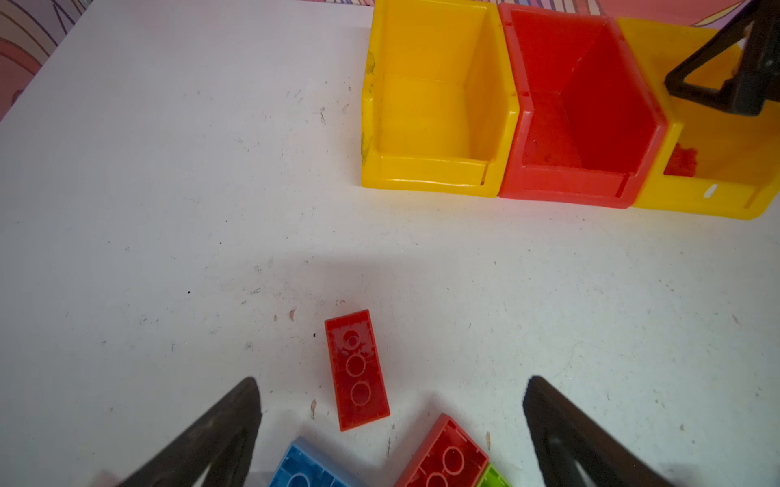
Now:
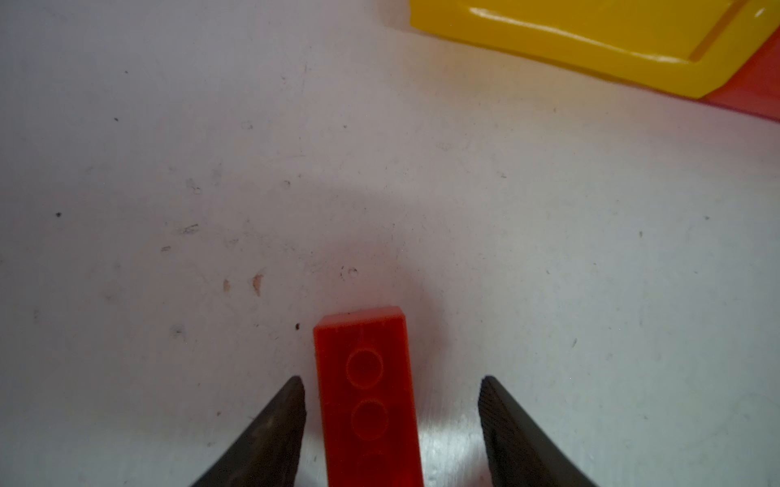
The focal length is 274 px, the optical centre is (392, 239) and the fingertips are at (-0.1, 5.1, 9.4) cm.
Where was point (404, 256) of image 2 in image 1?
[369, 290]
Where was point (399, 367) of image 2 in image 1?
[369, 338]
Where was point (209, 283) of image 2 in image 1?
[266, 317]
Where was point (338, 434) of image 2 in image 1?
[339, 376]
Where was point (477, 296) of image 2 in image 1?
[411, 307]
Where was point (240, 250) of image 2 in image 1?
[282, 298]
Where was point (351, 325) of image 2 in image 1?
[342, 317]
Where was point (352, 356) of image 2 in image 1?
[344, 333]
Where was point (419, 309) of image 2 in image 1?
[380, 317]
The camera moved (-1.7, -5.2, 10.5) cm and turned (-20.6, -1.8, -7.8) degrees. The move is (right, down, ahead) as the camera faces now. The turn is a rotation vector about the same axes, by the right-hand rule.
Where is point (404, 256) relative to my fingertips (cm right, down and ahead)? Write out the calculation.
In image 1: (369, 290)
Lens distortion: small, but non-square pixels can throw off triangulation
Depth by eye ≈ 12.0 cm
Right of the camera = (x - centre x) * depth / focal length = (404 - 392) * 12.0 / 274 = 0.5 cm
Down from the camera = (y - centre y) * depth / focal length = (256 - 239) * 12.0 / 274 = 0.7 cm
Offset = (right, down, depth) - fingertips = (0.5, 0.7, 12.0) - (-0.1, 5.1, 9.4) = (0.6, -4.4, 2.6) cm
Would the fingertips close on that exact spot? no
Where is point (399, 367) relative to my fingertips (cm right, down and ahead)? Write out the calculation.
In image 1: (369, 338)
Lens distortion: small
Without the rotation = (369, 338) rotated by (20.6, 1.8, 7.8) degrees = (373, 232)
Disparity in y = 232 - 367 = -135 px
Pixels from centre = 232 - 239 = -7 px
Depth = (focal length * move down - pixels from centre * move ahead) / disparity = (274 * (-5.2) - (-7) * 10.5) / (-135) = (-1424.8 - (-73.5)) / (-135) = -1351.3 / (-135) = 10.0 cm
Right of the camera ≈ 0.3 cm
Down from the camera ≈ 4.4 cm
Offset = (right, down, depth) - fingertips = (0.3, 4.4, 10.0) - (-0.1, 5.1, 9.4) = (0.4, -0.7, 0.6) cm
Would the fingertips close on that exact spot? maybe
